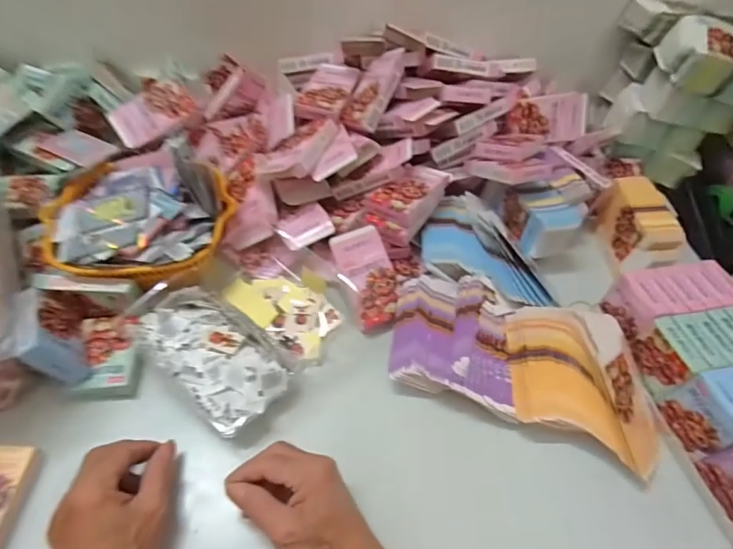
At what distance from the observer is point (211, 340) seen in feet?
1.56

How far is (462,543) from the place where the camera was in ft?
1.64

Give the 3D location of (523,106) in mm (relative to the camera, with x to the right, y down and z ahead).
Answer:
(236, -253, 667)

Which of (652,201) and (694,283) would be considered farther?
(652,201)

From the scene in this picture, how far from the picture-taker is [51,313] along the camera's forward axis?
1.527 ft

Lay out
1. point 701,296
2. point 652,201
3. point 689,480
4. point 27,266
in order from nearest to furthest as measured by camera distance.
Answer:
point 689,480 < point 701,296 < point 27,266 < point 652,201

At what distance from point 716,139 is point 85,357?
97.3cm

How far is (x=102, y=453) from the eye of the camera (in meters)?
0.40

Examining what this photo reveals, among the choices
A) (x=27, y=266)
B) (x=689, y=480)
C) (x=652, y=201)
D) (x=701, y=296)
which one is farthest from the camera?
(x=652, y=201)

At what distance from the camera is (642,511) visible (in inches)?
17.85

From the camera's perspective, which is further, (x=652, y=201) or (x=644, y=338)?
(x=652, y=201)

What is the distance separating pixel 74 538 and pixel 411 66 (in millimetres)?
713

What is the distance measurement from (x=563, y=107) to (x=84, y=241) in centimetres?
67.3

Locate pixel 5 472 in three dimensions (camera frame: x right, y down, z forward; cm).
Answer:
(-33.3, 18.3, 40.8)

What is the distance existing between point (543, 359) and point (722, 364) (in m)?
0.17

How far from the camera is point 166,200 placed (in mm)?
545

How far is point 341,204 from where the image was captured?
611 mm

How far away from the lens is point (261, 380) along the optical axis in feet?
1.50

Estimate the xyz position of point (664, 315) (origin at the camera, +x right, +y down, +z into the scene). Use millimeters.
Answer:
(325, 45, 482)

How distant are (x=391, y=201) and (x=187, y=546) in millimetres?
428

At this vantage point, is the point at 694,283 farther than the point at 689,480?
Yes

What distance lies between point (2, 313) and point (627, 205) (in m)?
0.77

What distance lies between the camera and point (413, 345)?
0.50 m
